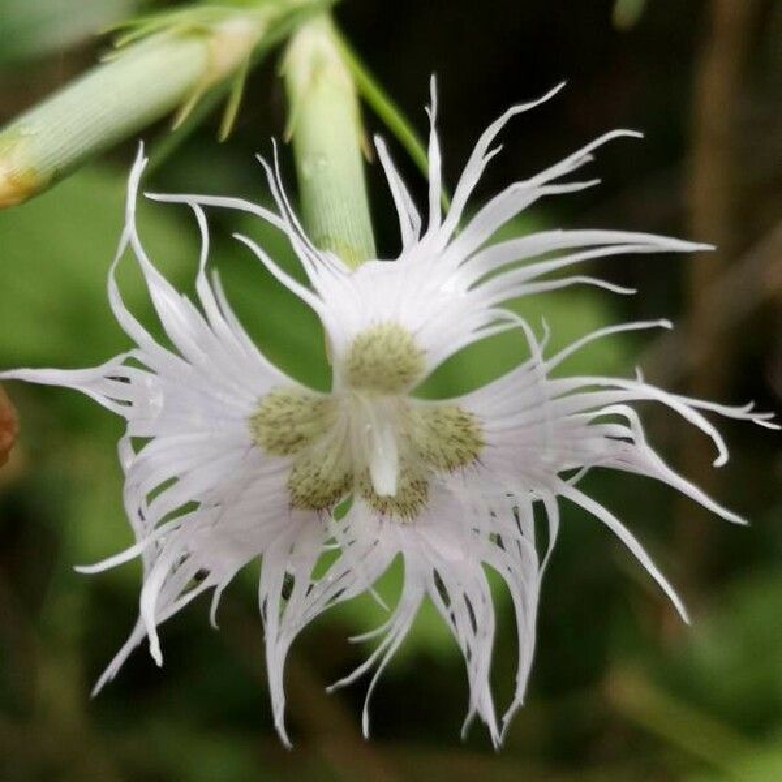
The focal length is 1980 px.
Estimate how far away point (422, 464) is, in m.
0.146
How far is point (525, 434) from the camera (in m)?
0.143
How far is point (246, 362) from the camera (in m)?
0.142
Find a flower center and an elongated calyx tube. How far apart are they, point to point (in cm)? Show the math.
Flower center: pixel (368, 430), depth ≈ 14.2 cm
Elongated calyx tube: pixel (327, 144), depth ≈ 14.8 cm
Difference in the image plane ≈ 2.2 cm
Depth difference = 14.8 - 14.2 = 0.6 cm
Total distance = √(difference in the image plane² + depth difference²) = √(2.2² + 0.6²) = 2.3 cm
